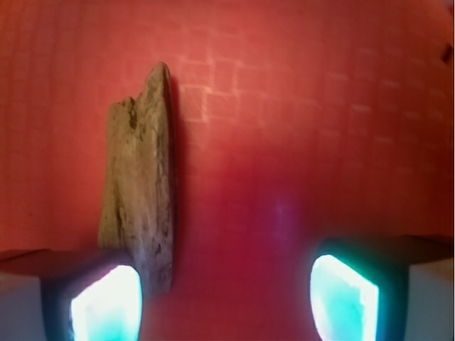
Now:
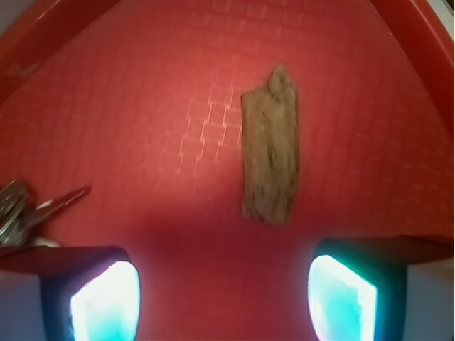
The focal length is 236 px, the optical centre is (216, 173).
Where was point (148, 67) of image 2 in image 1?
out of view
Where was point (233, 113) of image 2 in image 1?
moved
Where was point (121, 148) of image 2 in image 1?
out of view
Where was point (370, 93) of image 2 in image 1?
out of view
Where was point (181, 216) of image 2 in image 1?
out of view
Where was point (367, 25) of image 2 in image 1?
out of view
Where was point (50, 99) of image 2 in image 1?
out of view
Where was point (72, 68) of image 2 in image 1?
out of view
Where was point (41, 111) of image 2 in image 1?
out of view
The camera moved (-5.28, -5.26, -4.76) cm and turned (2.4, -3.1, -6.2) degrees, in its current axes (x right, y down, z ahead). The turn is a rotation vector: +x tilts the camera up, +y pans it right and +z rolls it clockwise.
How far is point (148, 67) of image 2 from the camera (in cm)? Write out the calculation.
Same point in image 1: out of view, so can't triangulate
Depth by eye ≈ 10.4 cm
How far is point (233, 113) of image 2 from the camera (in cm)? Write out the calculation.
Same point in image 1: it moved, so can't triangulate
Depth by eye ≈ 10.3 cm
